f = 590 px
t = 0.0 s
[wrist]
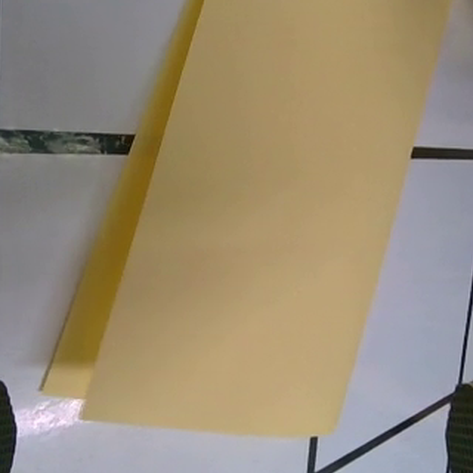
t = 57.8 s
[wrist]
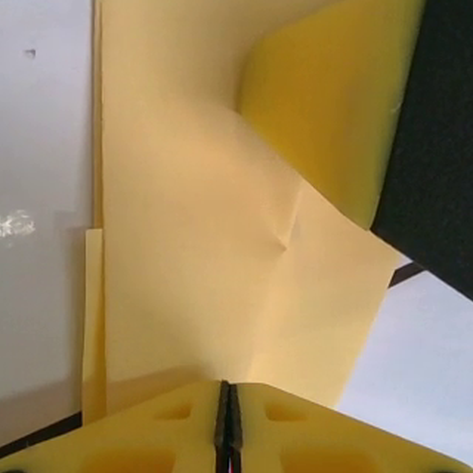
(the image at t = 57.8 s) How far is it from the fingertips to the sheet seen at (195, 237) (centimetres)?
approx. 3.0 cm

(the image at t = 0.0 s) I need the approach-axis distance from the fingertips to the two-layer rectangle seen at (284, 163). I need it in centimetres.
approx. 6.6 cm

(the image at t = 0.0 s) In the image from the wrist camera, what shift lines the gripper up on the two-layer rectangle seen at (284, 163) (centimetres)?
right: 1.4 cm and up: 1.4 cm

